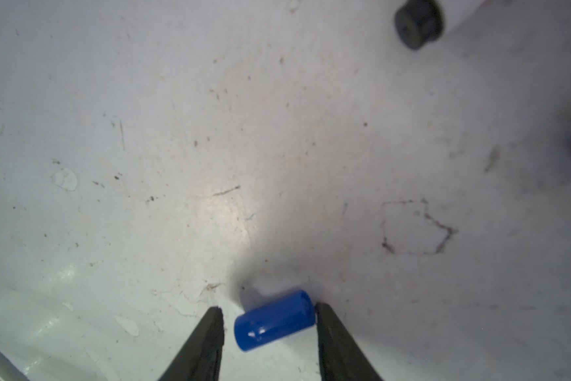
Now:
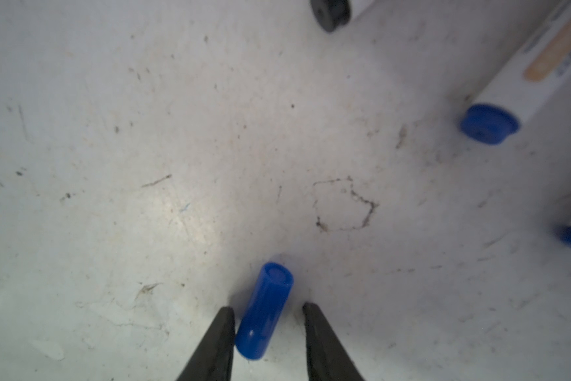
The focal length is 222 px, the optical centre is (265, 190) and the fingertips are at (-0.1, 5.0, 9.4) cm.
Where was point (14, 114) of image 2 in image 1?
[116, 128]
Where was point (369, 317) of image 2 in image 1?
[436, 350]
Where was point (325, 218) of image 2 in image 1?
[393, 240]
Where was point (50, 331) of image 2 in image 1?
[130, 311]
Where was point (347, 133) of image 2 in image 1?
[425, 153]
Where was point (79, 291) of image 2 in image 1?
[155, 280]
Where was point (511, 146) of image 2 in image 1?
out of view
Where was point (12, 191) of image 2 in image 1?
[110, 192]
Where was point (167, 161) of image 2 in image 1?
[237, 173]
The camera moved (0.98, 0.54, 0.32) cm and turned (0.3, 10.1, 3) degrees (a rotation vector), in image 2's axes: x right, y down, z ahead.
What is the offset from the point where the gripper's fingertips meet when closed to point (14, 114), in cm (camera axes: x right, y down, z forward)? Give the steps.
In image 1: (116, 128)
Lens distortion: small
Corrected for the turn = (116, 128) rotated by (-0.3, -10.1, -3) degrees = (47, 130)
Disparity in x = 47 - 14 = 33 px
Pixels from centre = 47 - 265 = -218 px
Depth = (focal length * move right - pixels from centre * move ahead) / disparity = (222 * 0.98 - (-218) * 0.32) / 33 = (217.56 - (-69.76)) / 33 = 287.32 / 33 = 8.7 cm
Right of the camera ~ -10.0 cm
Down from the camera ~ -2.8 cm
Offset = (right, down, depth) - fingertips = (-10.0, -2.8, 8.7) - (-0.1, 5.0, 9.4) = (-9.9, -7.8, -0.7) cm
Between the fingers? no
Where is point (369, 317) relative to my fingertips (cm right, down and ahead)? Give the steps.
In image 1: (436, 350)
Lens distortion: small
Corrected for the turn = (436, 350) rotated by (-0.3, -10.1, -3) degrees = (388, 327)
Disparity in x = 388 - 369 = 19 px
Pixels from centre = 388 - 265 = 123 px
Depth = (focal length * move right - pixels from centre * move ahead) / disparity = (222 * 0.98 - 123 * 0.32) / 19 = (217.56 - 39.36) / 19 = 178.2 / 19 = 9.4 cm
Right of the camera ~ 4.4 cm
Down from the camera ~ 5.1 cm
Offset = (right, down, depth) - fingertips = (4.4, 5.1, 9.4) - (-0.1, 5.0, 9.4) = (4.5, 0.1, 0.0) cm
Between the fingers? maybe
